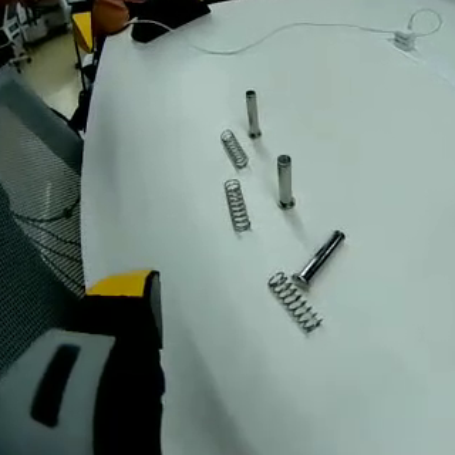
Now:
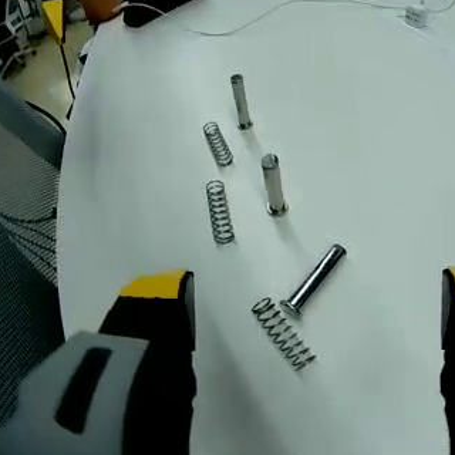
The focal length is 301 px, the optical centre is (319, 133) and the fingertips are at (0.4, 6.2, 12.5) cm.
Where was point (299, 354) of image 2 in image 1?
[308, 319]
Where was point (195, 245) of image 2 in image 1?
[215, 234]
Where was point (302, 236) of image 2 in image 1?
[307, 225]
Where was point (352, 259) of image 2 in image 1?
[349, 244]
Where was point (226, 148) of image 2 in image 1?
[242, 152]
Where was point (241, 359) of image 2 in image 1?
[256, 326]
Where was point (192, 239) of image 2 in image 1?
[212, 230]
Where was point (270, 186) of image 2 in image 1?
[282, 183]
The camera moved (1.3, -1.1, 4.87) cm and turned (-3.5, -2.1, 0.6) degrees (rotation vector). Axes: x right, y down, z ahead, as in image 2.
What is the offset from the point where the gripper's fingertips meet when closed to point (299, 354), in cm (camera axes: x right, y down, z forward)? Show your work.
Same point in image 1: (308, 319)
Lens distortion: too large to triangulate
Depth ≈ 14.8 cm
Right of the camera ≈ -1.2 cm
Down from the camera ≈ 13.6 cm
From the fingertips = (right, down, depth) − fingertips = (-1.2, 13.6, 14.8) − (0.4, 6.2, 12.5) = (-1.6, 7.4, 2.3) cm
Is that point where the fingertips would close? no
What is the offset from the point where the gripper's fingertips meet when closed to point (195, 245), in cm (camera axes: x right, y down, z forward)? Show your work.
Same point in image 1: (215, 234)
Lens distortion: too large to triangulate
Depth ≈ 20.3 cm
Right of the camera ≈ -9.4 cm
Down from the camera ≈ 8.5 cm
From the fingertips = (right, down, depth) − fingertips = (-9.4, 8.5, 20.3) − (0.4, 6.2, 12.5) = (-9.8, 2.3, 7.8) cm
Is that point where the fingertips would close? no
